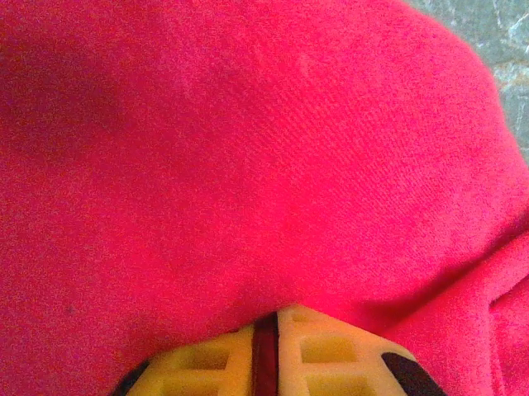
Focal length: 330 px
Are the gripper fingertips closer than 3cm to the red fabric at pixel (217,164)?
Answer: No
